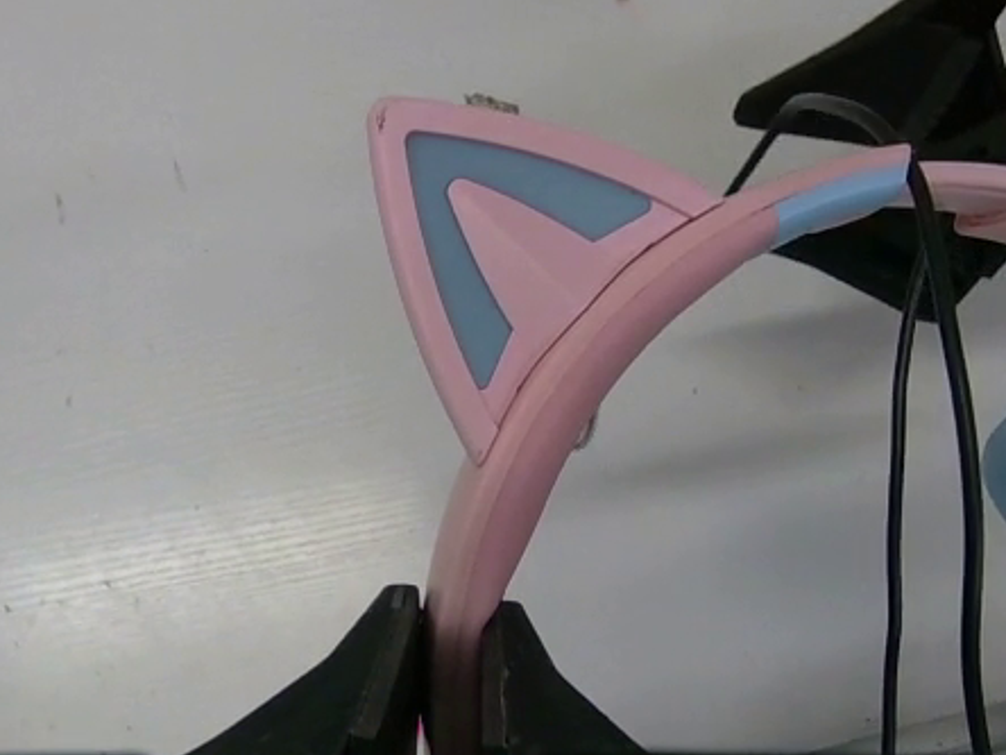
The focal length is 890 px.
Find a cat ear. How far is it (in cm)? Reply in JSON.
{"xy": [513, 214], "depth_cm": 13.0}
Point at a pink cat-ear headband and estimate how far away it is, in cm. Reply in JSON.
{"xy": [547, 248], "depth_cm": 13.0}
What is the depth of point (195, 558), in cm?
45.9
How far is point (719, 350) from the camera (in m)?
0.49
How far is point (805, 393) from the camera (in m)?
0.49
